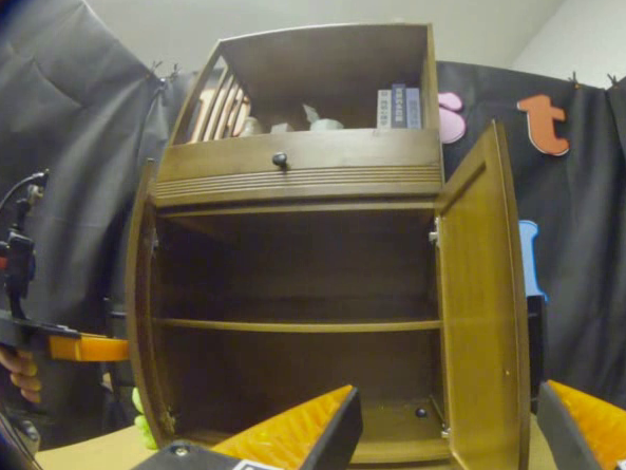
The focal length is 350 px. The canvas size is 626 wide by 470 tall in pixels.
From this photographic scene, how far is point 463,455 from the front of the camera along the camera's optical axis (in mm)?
341

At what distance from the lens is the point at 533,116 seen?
0.923 meters

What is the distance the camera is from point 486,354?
0.280 metres

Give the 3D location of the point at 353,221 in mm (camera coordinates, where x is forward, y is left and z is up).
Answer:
(634, -75, 29)

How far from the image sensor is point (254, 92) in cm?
105.1

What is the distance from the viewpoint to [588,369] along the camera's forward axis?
2.211 ft

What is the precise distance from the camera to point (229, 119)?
1003 mm

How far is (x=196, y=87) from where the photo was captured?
2.447 feet

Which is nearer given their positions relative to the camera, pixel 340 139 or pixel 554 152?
pixel 340 139

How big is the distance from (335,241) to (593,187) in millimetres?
847

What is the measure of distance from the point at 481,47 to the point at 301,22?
1.385m

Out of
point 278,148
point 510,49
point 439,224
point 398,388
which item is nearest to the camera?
point 439,224

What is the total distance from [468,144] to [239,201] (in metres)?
0.750

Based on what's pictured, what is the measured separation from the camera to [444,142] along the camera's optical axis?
0.959m

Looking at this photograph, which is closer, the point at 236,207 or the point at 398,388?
the point at 236,207

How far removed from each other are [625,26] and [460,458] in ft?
6.399

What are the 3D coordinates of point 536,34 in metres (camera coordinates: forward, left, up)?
(1.674, -1.421, 1.758)

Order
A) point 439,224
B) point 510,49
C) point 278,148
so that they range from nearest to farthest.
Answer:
point 439,224, point 278,148, point 510,49

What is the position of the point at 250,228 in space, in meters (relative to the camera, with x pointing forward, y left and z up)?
(0.721, 0.136, 0.016)

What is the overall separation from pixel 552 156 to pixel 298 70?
88.8cm

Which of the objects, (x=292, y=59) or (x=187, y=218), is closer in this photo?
(x=187, y=218)

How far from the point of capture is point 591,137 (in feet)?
2.785

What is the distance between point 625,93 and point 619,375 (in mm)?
1222
